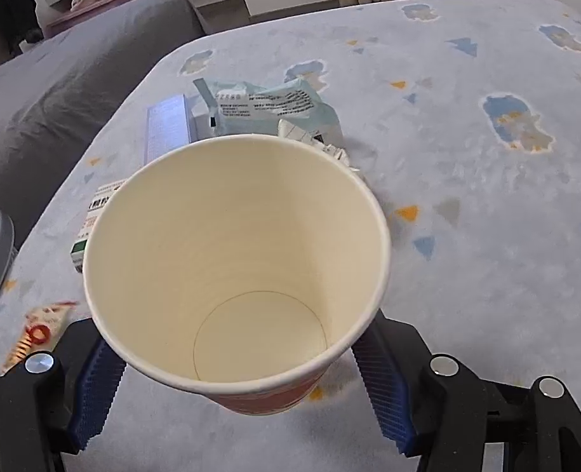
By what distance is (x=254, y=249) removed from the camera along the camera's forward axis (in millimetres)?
127

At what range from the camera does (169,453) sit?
0.18 meters

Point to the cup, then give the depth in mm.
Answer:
(240, 266), 131 mm

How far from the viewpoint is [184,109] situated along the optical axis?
14.13 inches

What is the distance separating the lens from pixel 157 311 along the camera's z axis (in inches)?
4.20

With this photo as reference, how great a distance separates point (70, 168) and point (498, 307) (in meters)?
0.72

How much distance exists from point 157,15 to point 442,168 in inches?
38.80

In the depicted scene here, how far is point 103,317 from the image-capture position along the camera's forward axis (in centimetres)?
7.5

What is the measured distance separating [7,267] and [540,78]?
0.56 meters

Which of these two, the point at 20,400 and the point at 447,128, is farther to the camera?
the point at 447,128

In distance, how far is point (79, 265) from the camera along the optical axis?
26.0 cm

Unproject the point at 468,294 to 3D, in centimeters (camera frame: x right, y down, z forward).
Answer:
(10.0, 3.4, 20.1)

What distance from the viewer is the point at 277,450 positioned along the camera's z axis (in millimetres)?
170

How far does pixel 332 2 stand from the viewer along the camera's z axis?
1.76m

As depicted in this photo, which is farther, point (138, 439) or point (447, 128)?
point (447, 128)

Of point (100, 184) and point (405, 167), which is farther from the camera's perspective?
point (100, 184)

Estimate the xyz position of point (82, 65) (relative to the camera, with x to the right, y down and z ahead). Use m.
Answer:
(-0.447, -0.366, 0.702)

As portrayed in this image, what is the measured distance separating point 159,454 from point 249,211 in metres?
0.15
